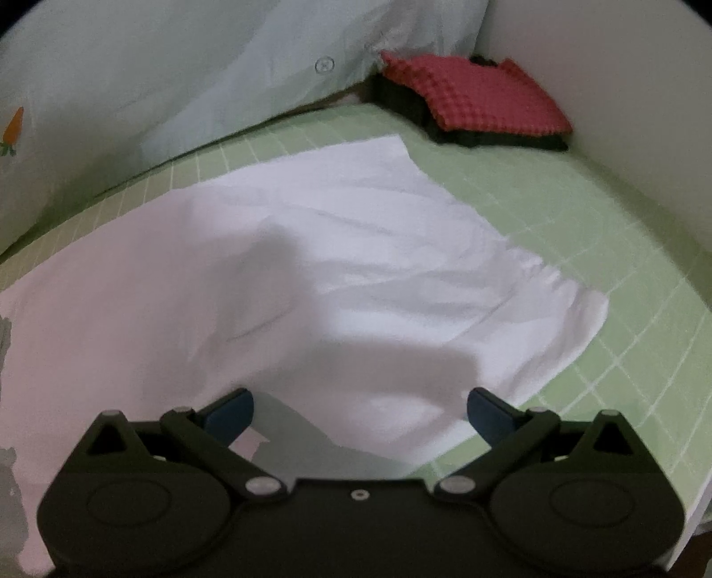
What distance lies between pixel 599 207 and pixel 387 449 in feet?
1.213

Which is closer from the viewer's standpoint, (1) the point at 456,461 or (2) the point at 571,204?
(1) the point at 456,461

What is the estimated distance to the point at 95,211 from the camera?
0.324 meters

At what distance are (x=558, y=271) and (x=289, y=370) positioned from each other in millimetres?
225

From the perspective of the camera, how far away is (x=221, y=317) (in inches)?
8.07

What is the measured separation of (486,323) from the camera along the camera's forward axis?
0.207 metres

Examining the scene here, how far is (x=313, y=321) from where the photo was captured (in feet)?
0.675

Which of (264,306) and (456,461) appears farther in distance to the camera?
(264,306)

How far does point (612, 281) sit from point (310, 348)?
26.7 centimetres

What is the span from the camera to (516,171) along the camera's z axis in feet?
1.146

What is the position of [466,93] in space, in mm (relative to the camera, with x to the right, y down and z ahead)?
(138, -291, 356)

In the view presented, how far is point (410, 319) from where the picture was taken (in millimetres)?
209

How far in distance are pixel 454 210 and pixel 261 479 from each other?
283 millimetres

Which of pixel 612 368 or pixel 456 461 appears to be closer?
pixel 456 461

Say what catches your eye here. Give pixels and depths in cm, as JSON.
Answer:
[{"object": "green grid-lined bedsheet", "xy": [623, 275], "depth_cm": 24.2}, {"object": "red textured cushion", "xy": [481, 94], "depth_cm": 37.2}]

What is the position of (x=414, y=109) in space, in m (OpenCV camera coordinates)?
(0.074, -0.294, 0.413)

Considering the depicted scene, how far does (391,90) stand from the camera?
0.439m

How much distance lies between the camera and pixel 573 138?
41.2 cm
